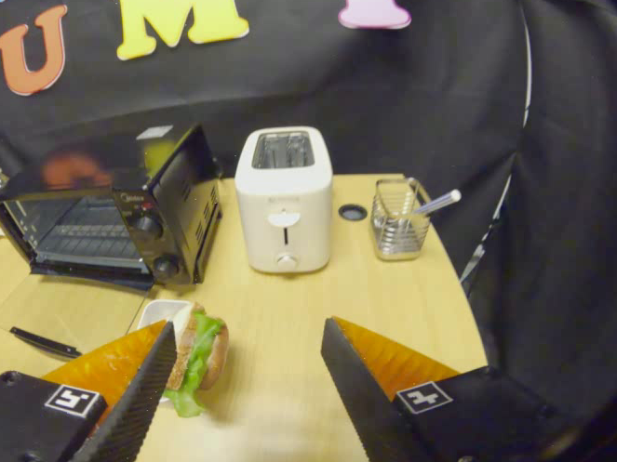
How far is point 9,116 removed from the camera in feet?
1.656

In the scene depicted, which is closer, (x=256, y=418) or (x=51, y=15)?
(x=256, y=418)

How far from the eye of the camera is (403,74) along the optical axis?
604 mm

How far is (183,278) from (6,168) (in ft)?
2.957

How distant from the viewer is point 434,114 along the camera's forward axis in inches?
26.50

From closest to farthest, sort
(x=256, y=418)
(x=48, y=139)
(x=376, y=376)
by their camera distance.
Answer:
(x=376, y=376) → (x=256, y=418) → (x=48, y=139)

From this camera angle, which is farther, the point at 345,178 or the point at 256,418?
the point at 345,178

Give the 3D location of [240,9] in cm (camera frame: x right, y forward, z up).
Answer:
(-11.6, 49.3, 57.2)

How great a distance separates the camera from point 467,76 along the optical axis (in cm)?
59.3

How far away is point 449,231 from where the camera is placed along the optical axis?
92.9 centimetres

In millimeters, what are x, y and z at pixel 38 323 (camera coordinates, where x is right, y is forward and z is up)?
(-409, 307, -186)

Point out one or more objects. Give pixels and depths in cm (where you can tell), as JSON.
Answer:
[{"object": "sandwich", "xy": [199, 355], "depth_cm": 22.5}, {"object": "wire holder", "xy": [398, 224]}, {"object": "white toaster", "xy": [284, 197], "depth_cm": 36.6}]

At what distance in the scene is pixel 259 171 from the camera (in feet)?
1.185

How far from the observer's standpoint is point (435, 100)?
0.647m

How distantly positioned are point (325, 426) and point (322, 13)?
81.5cm

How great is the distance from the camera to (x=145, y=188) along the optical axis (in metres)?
0.274

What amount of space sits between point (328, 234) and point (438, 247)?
21.6cm

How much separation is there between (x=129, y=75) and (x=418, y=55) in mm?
736
